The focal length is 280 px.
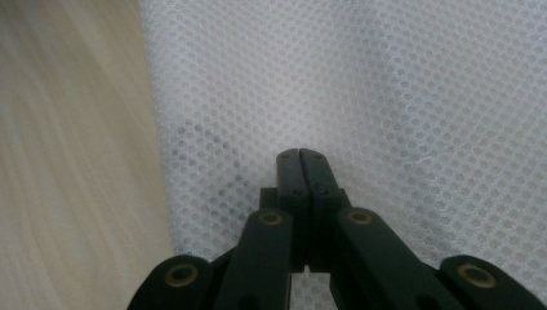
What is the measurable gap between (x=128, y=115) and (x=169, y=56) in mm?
35

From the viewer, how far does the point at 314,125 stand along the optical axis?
126 mm

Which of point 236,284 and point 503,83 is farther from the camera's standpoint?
point 503,83

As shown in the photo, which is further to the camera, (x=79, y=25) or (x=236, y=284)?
(x=79, y=25)

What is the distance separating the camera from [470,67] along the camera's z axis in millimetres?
126

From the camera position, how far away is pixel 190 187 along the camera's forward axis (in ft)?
0.326

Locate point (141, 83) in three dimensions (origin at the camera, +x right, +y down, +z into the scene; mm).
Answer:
(-66, -36, 140)

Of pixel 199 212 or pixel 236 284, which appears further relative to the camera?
pixel 199 212

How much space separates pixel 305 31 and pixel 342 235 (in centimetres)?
10.6

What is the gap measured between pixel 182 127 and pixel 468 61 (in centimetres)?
13.2

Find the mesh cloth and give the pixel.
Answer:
(399, 83)

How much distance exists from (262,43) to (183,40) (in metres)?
0.038

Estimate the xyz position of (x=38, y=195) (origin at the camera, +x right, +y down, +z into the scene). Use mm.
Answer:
(-107, 19, 127)

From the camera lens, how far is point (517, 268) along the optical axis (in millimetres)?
95

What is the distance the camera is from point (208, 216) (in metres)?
0.093

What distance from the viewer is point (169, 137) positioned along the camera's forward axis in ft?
0.407

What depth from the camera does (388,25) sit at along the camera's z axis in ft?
0.429

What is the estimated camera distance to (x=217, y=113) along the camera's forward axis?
12.6 cm
